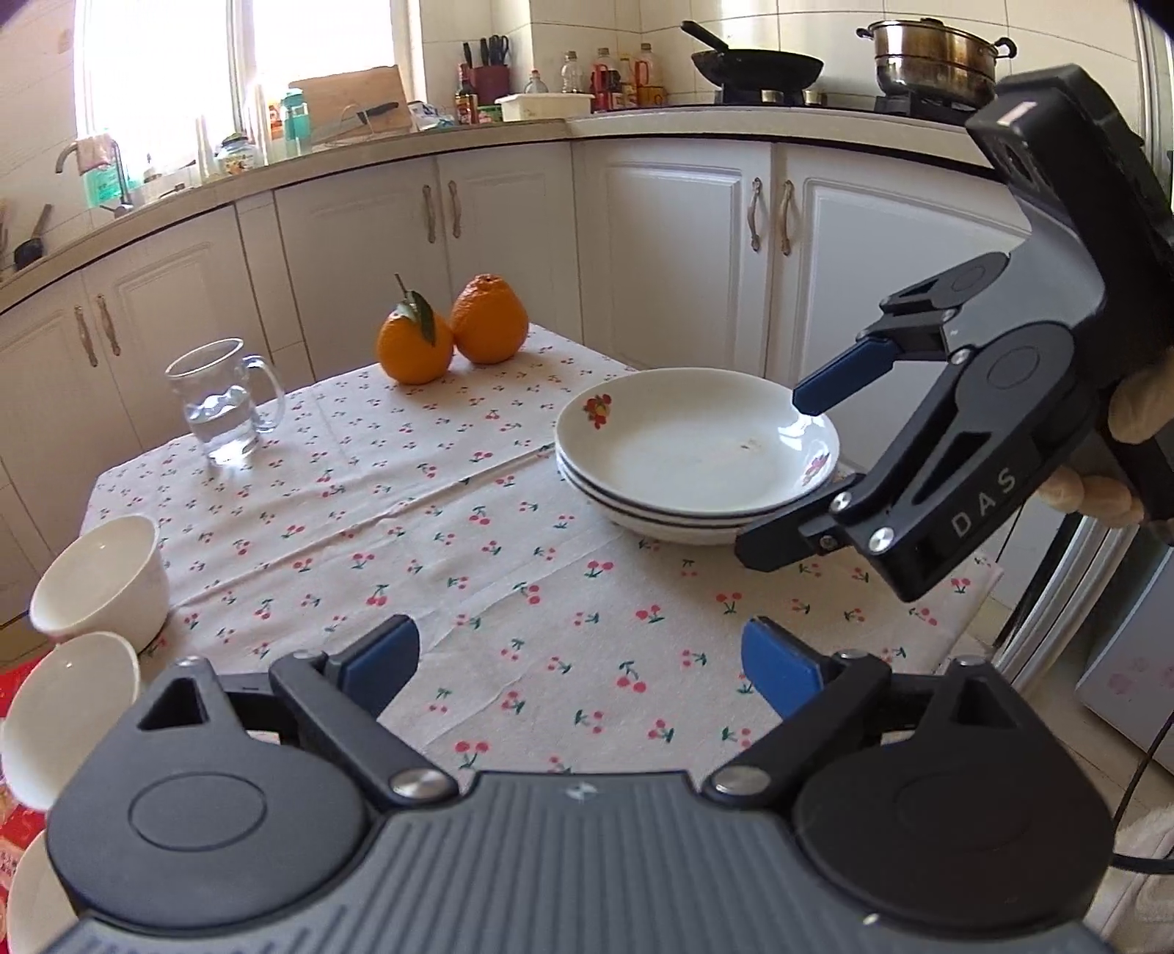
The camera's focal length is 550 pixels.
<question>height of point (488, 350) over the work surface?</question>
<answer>~17 millimetres.</answer>
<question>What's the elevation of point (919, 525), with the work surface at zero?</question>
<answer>~139 millimetres.</answer>
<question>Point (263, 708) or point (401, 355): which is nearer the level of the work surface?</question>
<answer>Point (401, 355).</answer>
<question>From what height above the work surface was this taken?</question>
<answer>~212 millimetres.</answer>
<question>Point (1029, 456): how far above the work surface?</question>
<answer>~156 millimetres.</answer>
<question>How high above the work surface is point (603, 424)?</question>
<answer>~24 millimetres.</answer>
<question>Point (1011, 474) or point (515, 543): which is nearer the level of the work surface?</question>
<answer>Point (515, 543).</answer>
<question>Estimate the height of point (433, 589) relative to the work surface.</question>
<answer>~0 millimetres.</answer>
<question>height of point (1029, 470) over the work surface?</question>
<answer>~153 millimetres.</answer>
